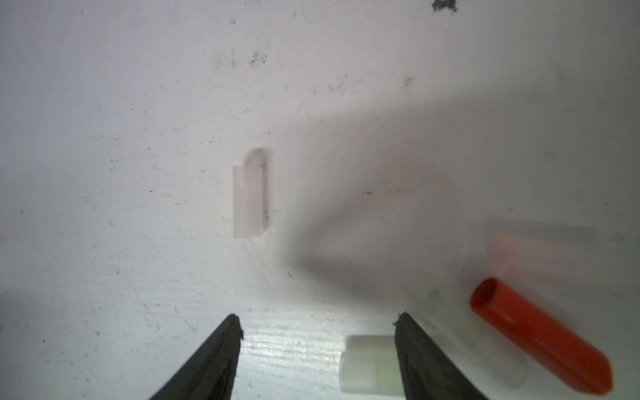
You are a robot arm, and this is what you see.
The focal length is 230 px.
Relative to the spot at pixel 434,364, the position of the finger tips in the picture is higher.
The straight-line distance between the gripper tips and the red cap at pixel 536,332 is 0.08 metres.
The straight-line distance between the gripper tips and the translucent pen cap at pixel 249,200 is 0.07 metres.
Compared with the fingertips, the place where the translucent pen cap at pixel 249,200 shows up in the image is higher.
